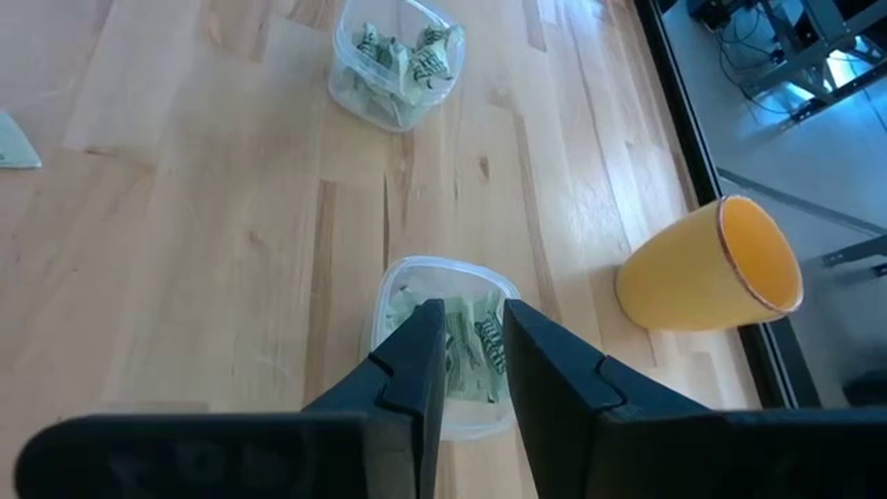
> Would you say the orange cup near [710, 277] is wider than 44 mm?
Yes
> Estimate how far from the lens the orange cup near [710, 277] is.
29.2 cm
